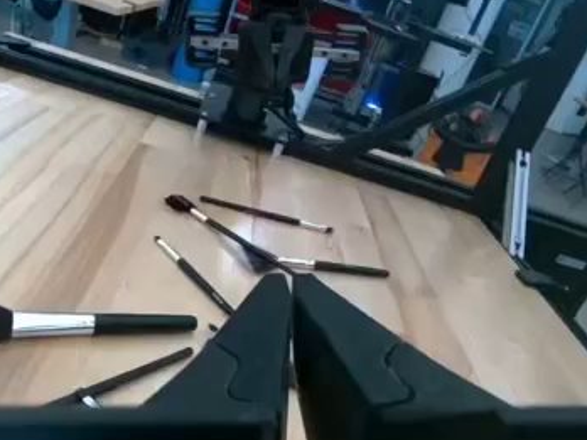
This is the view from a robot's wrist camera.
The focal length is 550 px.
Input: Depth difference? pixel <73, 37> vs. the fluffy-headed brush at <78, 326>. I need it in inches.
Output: 71.2
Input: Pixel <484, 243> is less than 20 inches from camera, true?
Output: No
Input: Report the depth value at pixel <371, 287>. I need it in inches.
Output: 19.9
